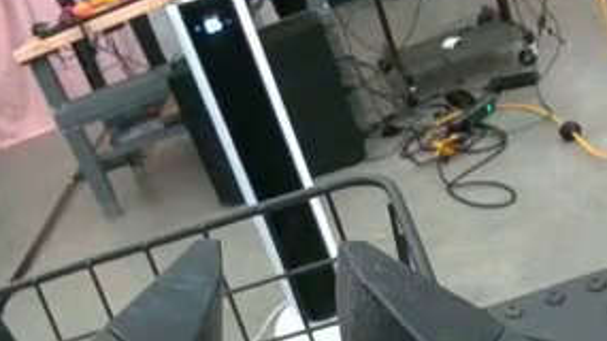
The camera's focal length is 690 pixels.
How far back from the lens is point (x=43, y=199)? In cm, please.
Estimated at 350.8 cm.

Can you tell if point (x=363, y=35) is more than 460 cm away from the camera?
No

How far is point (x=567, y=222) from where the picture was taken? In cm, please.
I'd estimate 194.2 cm.

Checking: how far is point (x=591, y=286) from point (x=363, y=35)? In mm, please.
Best guess: 3422 mm.

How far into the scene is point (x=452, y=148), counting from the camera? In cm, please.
Somewhere near 252.1 cm.

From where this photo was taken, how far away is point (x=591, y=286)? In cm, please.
Around 33.9 cm.

